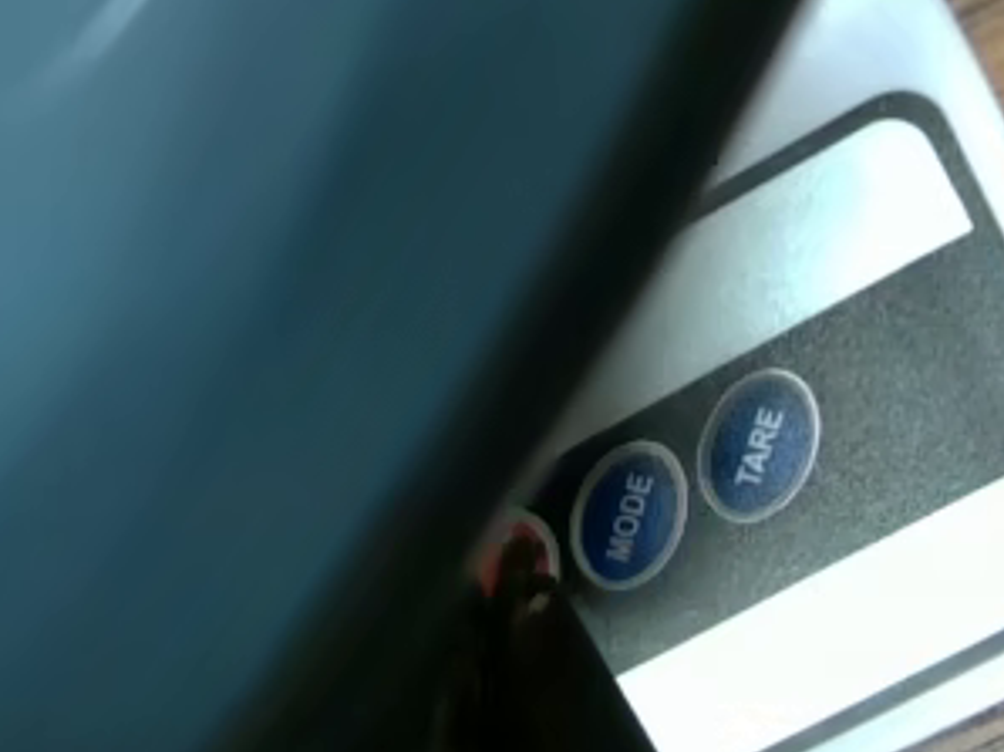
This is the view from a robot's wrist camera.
Pushed sideways the short way to the frame's border, which border does the TARE button at (759, 440) hit, left or right? right
Tapping the TARE button at (759, 440) on its right edge sends it which way, away from the centre or toward the centre of the image? toward the centre
